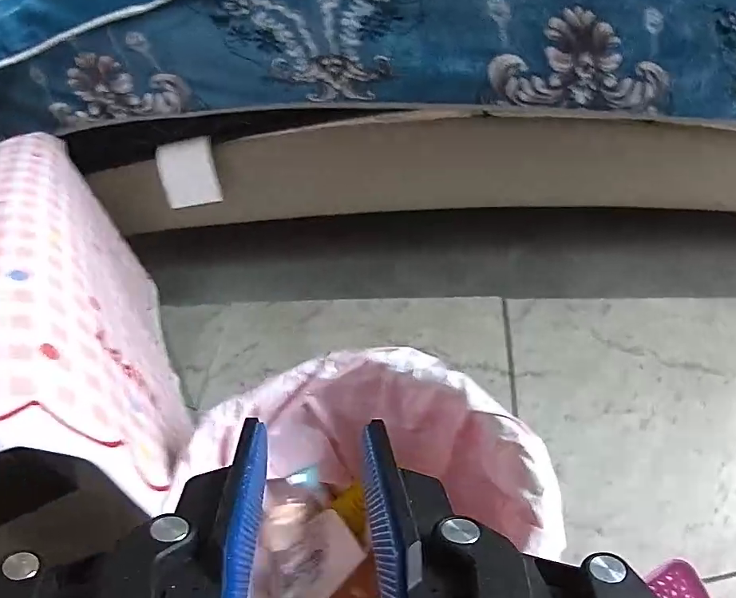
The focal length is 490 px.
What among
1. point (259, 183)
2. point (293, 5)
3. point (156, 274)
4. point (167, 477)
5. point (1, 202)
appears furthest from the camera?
point (156, 274)

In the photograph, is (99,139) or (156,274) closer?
(99,139)

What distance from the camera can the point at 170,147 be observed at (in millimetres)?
607

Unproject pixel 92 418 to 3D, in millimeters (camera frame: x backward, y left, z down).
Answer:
(-247, 159, 69)

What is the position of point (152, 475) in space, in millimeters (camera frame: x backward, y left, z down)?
(-296, 144, 120)

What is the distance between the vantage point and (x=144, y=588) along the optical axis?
0.187 ft

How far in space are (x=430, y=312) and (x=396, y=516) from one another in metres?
0.663

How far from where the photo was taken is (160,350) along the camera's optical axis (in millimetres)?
592

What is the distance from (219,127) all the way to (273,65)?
131 millimetres

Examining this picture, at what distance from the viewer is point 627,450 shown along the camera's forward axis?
548 mm

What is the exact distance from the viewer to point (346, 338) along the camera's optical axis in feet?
2.376

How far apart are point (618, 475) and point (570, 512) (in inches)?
3.22

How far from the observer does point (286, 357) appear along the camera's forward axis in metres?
0.714

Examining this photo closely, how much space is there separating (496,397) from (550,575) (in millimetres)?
579

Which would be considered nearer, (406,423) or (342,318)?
(406,423)

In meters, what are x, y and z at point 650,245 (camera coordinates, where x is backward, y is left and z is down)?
(-0.774, -0.509, -0.098)

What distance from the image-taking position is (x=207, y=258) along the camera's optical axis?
89.0cm

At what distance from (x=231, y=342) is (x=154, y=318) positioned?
12.9 cm

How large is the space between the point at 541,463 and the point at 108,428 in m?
0.273

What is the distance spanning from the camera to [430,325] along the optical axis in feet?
2.369

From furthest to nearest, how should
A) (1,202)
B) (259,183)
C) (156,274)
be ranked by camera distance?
(156,274)
(259,183)
(1,202)

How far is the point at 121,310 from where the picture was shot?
45.6cm

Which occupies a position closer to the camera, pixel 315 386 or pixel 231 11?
pixel 315 386
